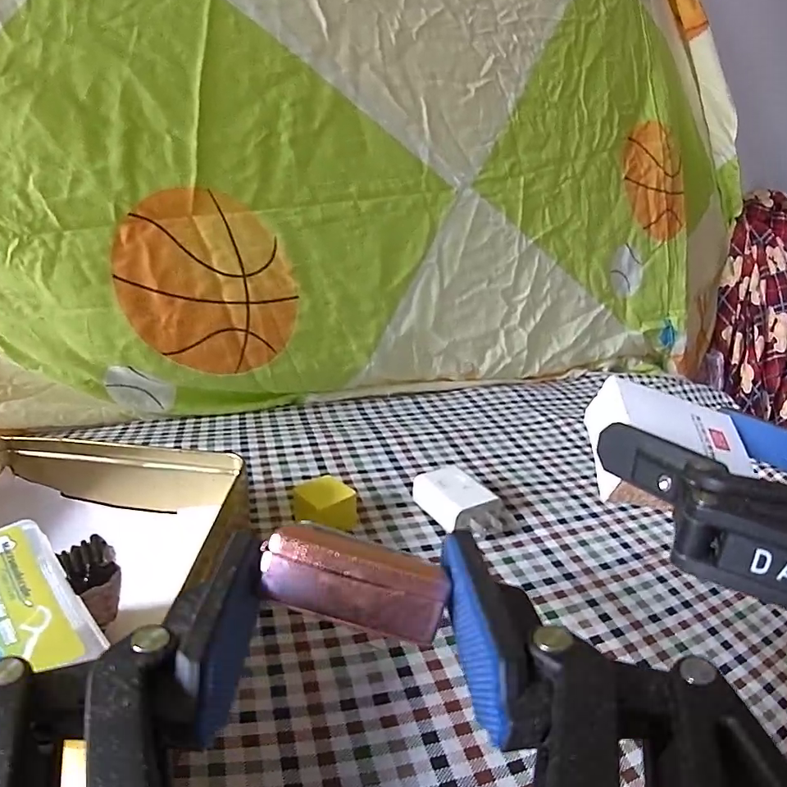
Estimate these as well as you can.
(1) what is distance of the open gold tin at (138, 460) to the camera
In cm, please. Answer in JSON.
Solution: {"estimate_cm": 28.6}
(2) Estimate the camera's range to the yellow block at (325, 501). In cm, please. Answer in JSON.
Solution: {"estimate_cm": 28.9}
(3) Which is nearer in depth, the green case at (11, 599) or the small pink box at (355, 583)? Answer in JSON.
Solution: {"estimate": "small pink box"}
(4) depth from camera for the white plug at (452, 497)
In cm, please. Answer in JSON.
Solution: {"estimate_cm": 29.8}
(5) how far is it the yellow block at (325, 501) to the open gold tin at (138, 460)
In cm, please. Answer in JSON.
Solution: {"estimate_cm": 11.7}
